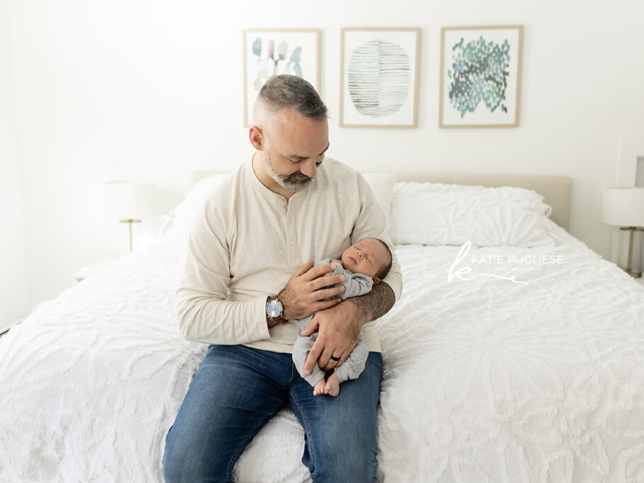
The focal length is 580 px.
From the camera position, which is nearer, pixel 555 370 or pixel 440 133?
pixel 555 370

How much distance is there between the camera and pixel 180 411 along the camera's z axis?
4.21 feet

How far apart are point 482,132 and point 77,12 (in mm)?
2392

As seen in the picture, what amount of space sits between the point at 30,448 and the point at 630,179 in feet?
10.1

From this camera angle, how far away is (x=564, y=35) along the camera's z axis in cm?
309

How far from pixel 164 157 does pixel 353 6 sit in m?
1.38

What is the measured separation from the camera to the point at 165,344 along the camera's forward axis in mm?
1498

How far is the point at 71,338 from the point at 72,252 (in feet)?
7.42

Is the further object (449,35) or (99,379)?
(449,35)

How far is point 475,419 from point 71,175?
117 inches

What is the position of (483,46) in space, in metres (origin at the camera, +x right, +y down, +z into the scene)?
(0.87, -1.06, 3.14)

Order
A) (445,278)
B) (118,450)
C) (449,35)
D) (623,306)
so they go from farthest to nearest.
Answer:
(449,35) > (445,278) > (623,306) > (118,450)

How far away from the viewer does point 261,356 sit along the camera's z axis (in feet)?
4.61

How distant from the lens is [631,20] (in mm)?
3034

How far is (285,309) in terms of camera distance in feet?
4.55

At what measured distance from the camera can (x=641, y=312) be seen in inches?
67.8

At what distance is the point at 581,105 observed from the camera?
3.13 metres

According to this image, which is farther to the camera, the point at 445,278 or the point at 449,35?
the point at 449,35

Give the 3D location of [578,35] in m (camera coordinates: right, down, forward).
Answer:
(1.37, -1.10, 3.08)

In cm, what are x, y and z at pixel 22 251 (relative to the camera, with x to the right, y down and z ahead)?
(-181, 6, 353)

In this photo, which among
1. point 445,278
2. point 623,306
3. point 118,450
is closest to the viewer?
point 118,450

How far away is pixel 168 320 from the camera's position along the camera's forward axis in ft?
5.47

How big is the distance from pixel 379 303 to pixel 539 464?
19.6 inches
